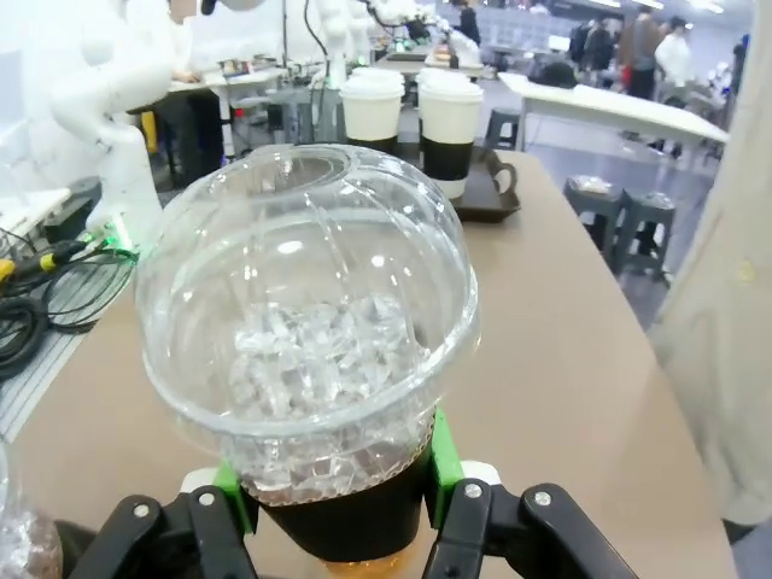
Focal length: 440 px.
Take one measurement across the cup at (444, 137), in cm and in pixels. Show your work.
Actual size: about 7.3 cm
Edges: (422, 133), (473, 143)
Apparent size = sqrt((473 - 422)^2 + (143 - 133)^2) = 52 px
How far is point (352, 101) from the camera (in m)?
0.54
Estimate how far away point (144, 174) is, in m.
0.75
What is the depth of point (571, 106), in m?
1.60
